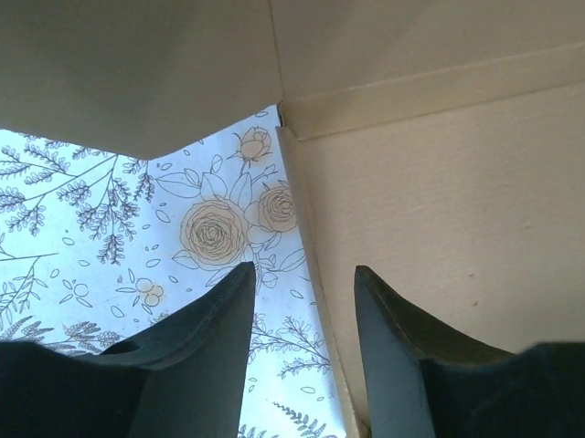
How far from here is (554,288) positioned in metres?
0.23

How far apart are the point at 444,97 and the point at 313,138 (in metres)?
0.07

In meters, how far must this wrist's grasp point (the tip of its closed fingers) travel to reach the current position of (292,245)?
0.08

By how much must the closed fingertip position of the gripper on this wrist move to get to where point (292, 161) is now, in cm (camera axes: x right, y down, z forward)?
(-0.6, -5.3, 7.6)

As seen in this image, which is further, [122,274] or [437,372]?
[122,274]

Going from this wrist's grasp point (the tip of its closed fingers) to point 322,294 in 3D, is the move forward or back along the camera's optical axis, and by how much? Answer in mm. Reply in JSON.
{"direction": "forward", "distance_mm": 79}

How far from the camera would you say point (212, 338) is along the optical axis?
0.272 ft

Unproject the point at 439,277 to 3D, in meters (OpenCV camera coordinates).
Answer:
(0.087, 0.035, 0.227)

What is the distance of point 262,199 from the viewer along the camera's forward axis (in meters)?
0.23

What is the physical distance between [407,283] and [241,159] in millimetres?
121

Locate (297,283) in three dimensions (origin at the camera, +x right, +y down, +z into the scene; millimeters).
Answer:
(3, 38, 231)

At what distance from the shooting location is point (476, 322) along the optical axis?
0.23 meters

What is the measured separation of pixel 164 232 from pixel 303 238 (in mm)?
80

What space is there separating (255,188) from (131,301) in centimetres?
9.9

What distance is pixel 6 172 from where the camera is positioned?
230 mm

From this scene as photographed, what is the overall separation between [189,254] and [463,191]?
0.16 meters

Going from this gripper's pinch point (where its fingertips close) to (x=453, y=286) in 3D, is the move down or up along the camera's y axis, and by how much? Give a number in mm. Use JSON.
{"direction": "down", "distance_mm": 20}

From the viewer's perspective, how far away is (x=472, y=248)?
0.742ft

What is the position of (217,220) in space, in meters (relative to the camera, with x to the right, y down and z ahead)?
(-0.043, 0.001, 0.229)

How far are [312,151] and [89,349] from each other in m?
0.17

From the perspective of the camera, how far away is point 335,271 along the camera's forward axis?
8.95 inches

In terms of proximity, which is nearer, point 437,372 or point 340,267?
point 437,372

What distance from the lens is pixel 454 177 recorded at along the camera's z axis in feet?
0.73

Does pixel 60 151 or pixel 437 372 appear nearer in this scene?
pixel 437 372

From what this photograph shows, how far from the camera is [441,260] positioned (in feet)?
0.74
